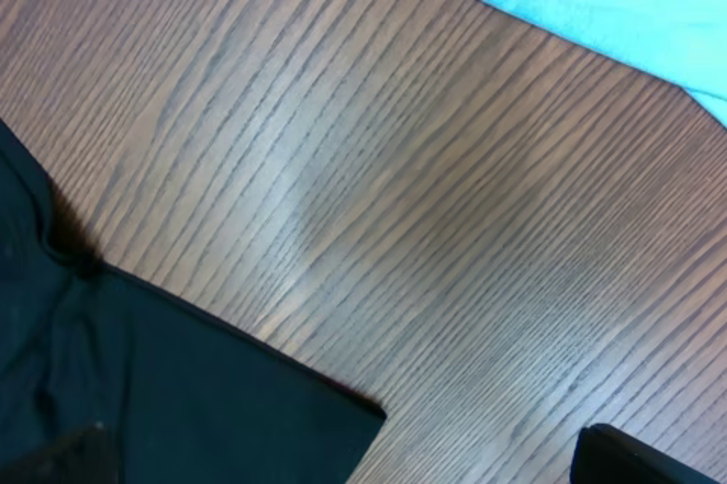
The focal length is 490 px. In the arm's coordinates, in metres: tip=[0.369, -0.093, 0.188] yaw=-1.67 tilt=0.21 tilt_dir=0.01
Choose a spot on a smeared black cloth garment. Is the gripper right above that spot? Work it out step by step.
Smeared black cloth garment: at (26, 345)
Spot straight below the gripper: (353, 256)
Error right in the picture ≈ -0.206 m
Error up in the picture ≈ -0.060 m
Picture right, in the arm's axes = (cos(yaw), sin(yaw)) = (cos(-1.67), sin(-1.67)) = (-0.099, -0.995)
Picture up, in the arm's axes = (-sin(yaw), cos(yaw)) = (0.995, -0.099)
Move = error right * picture right + error up * picture up = -0.206 * (-0.099, -0.995) + (-0.060) * (0.995, -0.099) = (-0.039, 0.211) m
New position = tip + move = (0.369, -0.093) + (-0.039, 0.211) = (0.330, 0.118) m
Length of the move = sqrt((-0.039)^2 + 0.211^2) = 0.215 m
Lined up (within 0.02 m)? 0.215 >= 0.02, so no
